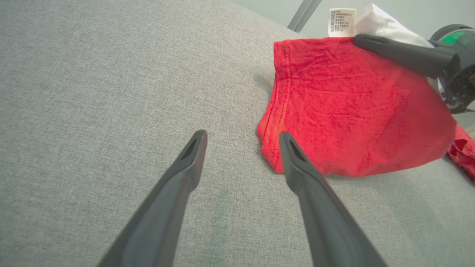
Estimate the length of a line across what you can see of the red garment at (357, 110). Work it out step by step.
True size: about 13.6 cm
Edge pixels: (354, 176), (360, 48)
Size in the image = sqrt((360 - 354)^2 + (176 - 48)^2) = 128 px
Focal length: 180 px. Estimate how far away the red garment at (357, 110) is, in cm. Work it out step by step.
Distance from the camera = focal length * true size / size in the image = 180 * 13.6 / 128 = 19.1 cm
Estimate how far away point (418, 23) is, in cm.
65.2
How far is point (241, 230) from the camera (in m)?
0.156
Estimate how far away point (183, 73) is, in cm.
20.2
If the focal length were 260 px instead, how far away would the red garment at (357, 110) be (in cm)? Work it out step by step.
Distance from the camera = focal length * true size / size in the image = 260 * 13.6 / 128 = 27.6 cm
